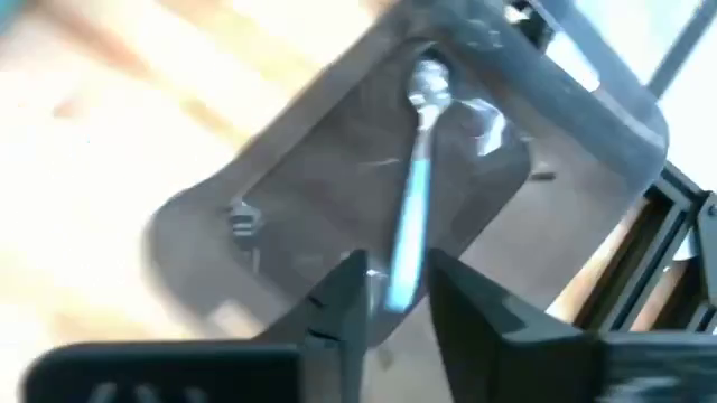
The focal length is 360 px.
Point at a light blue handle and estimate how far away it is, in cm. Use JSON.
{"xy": [409, 246], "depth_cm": 22.4}
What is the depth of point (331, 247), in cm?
22.1
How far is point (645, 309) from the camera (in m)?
0.248
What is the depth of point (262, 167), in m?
0.212
